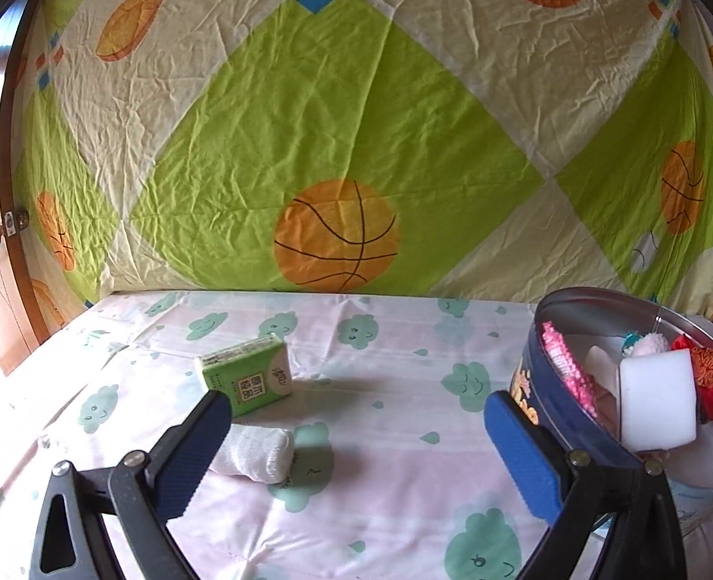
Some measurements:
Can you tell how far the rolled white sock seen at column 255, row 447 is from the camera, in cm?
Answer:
The rolled white sock seen at column 255, row 447 sits about 15.8 centimeters away.
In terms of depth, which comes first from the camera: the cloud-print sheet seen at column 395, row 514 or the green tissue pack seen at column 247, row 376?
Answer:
Pretty sure it's the cloud-print sheet.
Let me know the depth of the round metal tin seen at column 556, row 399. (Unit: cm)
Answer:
Maybe 13.8 centimeters.
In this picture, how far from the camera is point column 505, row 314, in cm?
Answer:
34.9 centimeters.
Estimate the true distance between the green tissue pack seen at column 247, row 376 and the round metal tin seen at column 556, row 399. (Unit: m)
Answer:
Just about 0.203 meters.
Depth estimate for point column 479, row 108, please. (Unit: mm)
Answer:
The depth is 261 millimeters.
